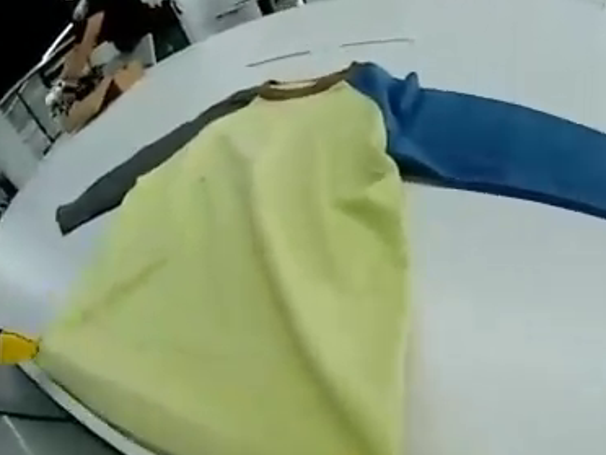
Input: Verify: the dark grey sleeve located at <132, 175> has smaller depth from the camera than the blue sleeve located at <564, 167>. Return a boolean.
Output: false
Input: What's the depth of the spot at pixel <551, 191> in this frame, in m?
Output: The depth of the spot at pixel <551, 191> is 0.185 m.
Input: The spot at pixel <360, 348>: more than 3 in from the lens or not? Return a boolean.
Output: true
